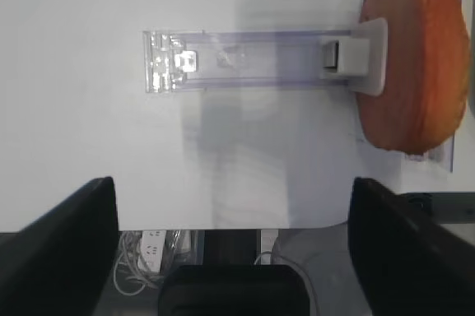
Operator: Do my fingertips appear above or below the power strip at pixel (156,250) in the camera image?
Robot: In the camera image, the fingertips are above the power strip at pixel (156,250).
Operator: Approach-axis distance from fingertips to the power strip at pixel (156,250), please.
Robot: 4.5 in more.
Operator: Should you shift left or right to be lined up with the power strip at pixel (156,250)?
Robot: Left!
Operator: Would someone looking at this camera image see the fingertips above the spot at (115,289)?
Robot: Yes.
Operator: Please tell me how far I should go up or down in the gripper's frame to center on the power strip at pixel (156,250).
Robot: The gripper should go 4.9 in down.
